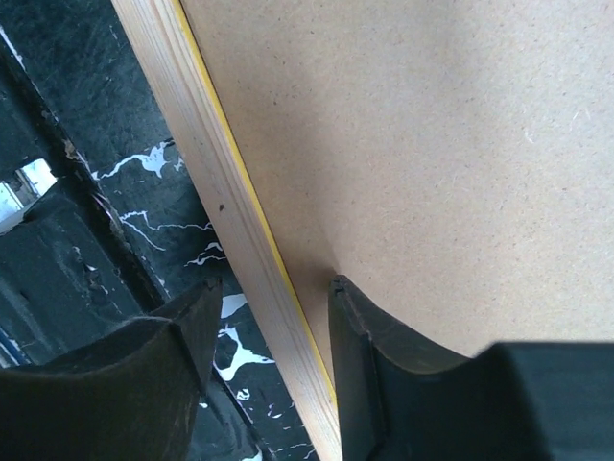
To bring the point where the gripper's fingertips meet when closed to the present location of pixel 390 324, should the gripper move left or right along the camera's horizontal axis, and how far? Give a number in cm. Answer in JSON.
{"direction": "right", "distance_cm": 3.2}

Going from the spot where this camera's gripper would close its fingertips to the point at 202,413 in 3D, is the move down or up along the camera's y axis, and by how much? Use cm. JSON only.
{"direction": "down", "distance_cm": 2.9}

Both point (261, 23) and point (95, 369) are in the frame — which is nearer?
point (95, 369)

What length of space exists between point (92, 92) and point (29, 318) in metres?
0.099

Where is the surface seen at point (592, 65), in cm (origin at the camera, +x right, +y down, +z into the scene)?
(8.7, -5.0, 12.8)

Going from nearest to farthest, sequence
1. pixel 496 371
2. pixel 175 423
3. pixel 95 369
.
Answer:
pixel 496 371 < pixel 95 369 < pixel 175 423

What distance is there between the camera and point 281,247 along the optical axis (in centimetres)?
14.7

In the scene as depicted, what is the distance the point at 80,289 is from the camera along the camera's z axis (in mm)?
164

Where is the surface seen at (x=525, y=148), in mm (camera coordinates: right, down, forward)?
(71, -27, 137)

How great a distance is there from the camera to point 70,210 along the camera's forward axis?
15.1cm

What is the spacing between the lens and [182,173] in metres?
0.145

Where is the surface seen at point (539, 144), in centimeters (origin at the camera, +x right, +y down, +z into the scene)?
(7.6, -2.8, 13.7)

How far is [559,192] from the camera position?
0.473 feet

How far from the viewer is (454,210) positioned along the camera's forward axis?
144 millimetres

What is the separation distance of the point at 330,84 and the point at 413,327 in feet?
0.313

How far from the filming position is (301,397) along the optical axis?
166mm

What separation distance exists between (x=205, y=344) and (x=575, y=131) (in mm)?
133

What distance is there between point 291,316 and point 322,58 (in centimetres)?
8.7

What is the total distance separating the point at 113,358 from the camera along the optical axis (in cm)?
7.2

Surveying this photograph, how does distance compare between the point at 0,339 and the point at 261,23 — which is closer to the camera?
the point at 261,23

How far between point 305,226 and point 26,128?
102mm

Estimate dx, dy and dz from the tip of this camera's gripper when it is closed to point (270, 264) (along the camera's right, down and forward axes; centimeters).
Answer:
(0.0, -0.7, -0.6)

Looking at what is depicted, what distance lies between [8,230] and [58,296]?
3.2 centimetres

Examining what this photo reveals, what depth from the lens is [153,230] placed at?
153 mm

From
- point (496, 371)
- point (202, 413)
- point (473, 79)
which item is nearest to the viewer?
point (496, 371)

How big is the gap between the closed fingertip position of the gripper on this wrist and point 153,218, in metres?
0.050

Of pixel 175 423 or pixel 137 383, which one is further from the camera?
pixel 175 423
